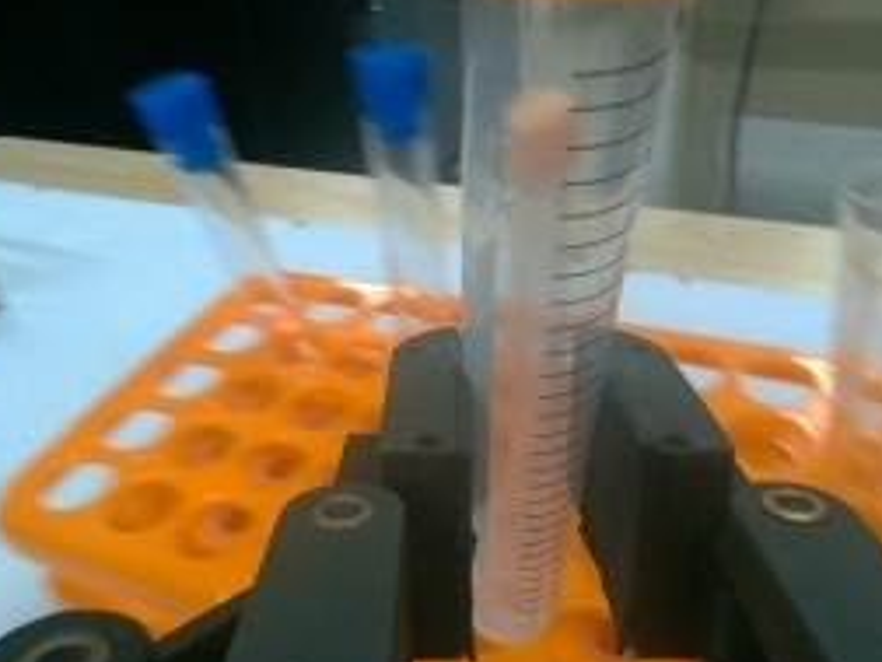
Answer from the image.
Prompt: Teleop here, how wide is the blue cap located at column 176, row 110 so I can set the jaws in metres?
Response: 0.018 metres

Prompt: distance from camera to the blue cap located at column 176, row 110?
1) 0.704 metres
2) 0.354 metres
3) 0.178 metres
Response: 3) 0.178 metres

